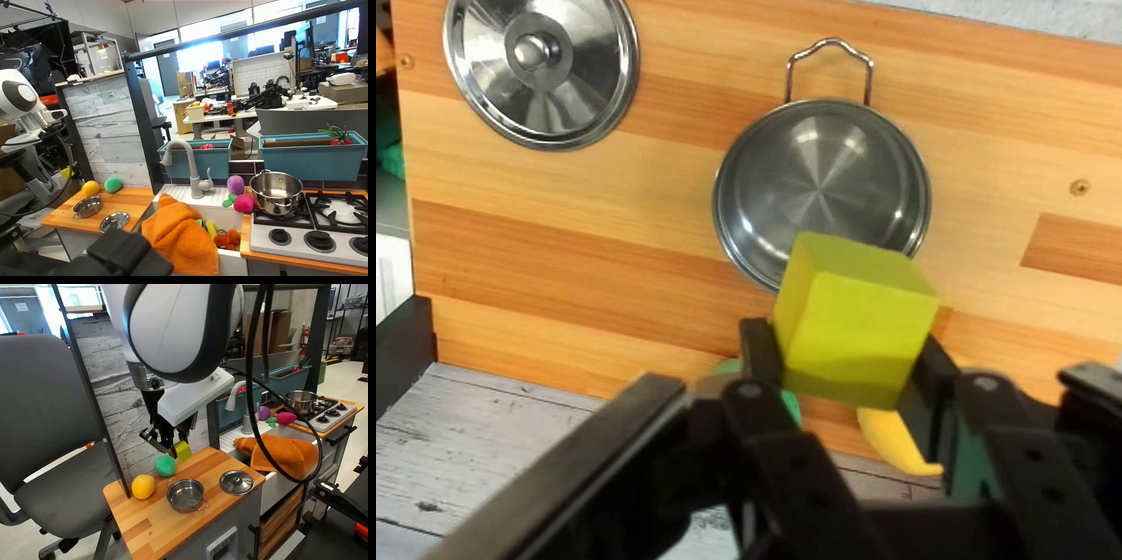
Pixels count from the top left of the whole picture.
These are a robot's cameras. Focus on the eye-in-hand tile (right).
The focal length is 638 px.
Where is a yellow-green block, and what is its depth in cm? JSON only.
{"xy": [861, 327], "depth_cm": 14.5}
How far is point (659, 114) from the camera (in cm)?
32.3
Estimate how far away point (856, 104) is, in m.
0.29
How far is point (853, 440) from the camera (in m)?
0.40
